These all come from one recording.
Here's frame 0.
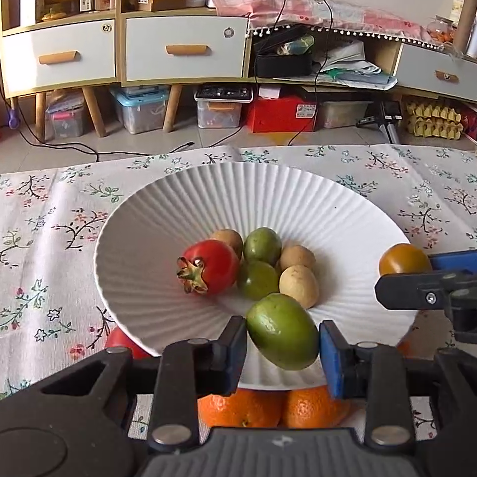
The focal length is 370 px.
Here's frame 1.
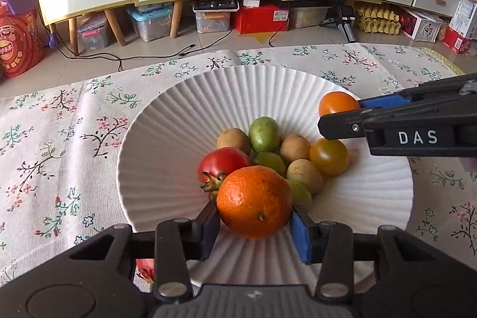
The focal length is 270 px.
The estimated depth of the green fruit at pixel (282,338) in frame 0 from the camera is 14.2cm.
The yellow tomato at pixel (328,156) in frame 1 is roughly 2.6cm across.
